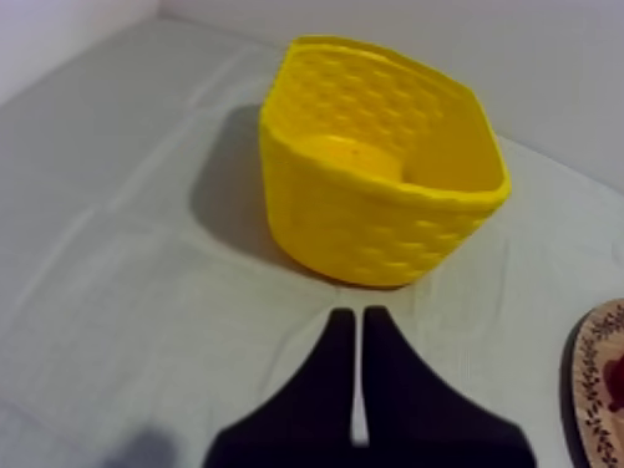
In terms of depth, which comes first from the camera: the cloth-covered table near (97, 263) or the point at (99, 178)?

the cloth-covered table near (97, 263)

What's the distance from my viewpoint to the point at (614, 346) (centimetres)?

39.3cm

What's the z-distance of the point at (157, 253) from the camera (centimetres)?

37.2cm

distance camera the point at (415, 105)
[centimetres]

49.4cm

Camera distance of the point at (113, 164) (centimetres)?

43.8cm

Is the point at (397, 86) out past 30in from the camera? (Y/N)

N

